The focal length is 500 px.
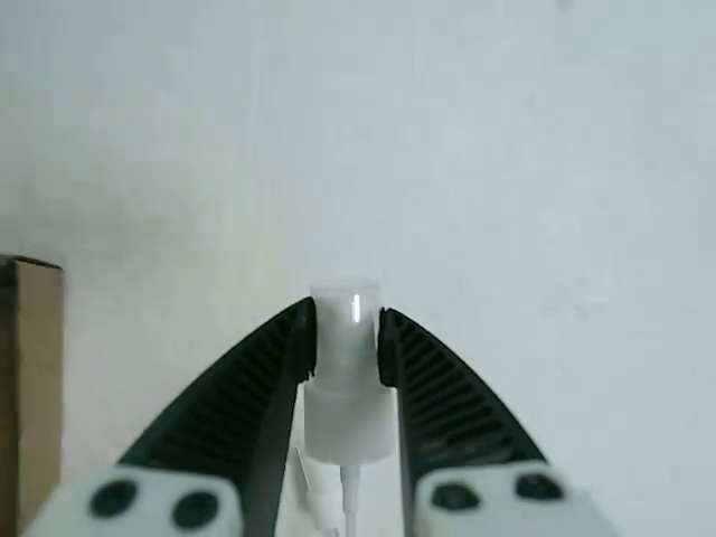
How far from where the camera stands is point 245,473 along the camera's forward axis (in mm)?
85

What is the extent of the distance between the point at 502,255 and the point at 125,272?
0.200 metres

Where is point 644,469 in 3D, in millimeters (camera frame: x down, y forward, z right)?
(115, 291, 160)

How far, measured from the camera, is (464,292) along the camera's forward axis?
28.0cm

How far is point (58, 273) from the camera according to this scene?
240 millimetres

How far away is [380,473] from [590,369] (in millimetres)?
133

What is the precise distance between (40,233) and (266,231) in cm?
10.8

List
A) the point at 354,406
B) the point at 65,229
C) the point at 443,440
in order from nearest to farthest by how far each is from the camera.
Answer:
the point at 443,440 < the point at 354,406 < the point at 65,229

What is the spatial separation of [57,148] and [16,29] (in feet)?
0.209

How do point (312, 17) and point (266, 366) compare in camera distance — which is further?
point (312, 17)

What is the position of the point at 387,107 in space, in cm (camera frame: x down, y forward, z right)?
(-8.9, 27.9, 1.2)

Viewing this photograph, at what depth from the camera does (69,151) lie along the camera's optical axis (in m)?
0.251

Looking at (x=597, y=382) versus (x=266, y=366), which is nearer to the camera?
(x=266, y=366)

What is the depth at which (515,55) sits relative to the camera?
0.294 m

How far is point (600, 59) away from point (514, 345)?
0.589 feet

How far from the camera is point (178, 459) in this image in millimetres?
85

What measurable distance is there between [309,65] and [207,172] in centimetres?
8.0

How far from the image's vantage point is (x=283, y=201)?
0.267 meters

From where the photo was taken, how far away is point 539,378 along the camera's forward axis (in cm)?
28.4

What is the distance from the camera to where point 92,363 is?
0.247 m

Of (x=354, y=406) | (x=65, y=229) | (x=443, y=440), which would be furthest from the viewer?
(x=65, y=229)

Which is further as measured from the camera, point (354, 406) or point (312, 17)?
point (312, 17)

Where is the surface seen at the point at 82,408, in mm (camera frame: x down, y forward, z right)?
(68, 246, -138)
